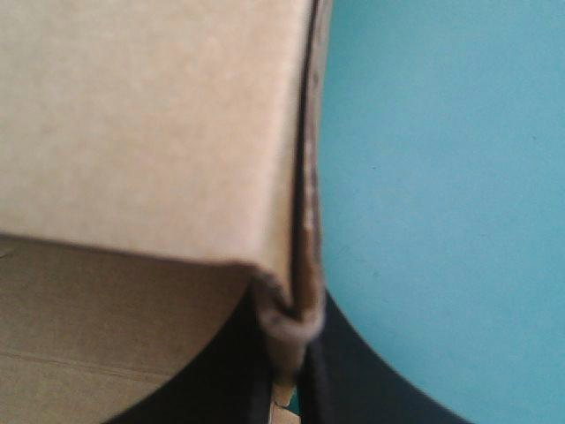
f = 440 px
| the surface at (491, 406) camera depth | 22.2cm |
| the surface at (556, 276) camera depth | 23.4cm |
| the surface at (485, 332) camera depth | 23.0cm |
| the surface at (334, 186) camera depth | 25.5cm |
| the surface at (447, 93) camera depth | 26.5cm |
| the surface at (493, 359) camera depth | 22.7cm |
